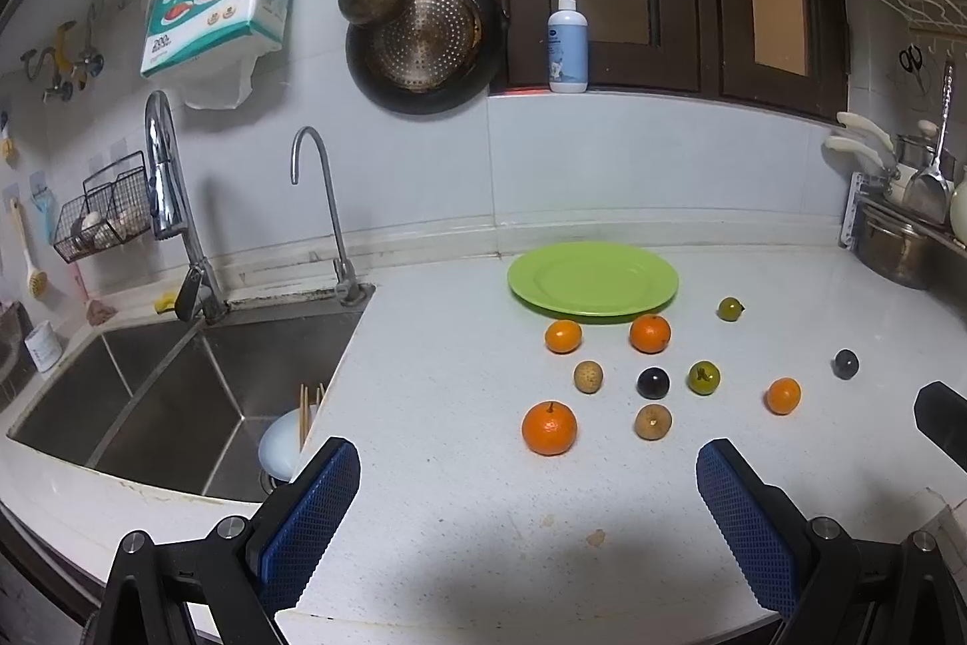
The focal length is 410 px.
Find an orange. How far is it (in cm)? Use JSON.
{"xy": [549, 427], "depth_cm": 27.9}
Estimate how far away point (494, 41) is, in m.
0.458
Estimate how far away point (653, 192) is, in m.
0.618
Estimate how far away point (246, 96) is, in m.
0.432
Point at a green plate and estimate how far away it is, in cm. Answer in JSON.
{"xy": [590, 280], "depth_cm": 53.3}
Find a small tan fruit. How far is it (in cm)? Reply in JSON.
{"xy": [590, 373], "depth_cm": 34.3}
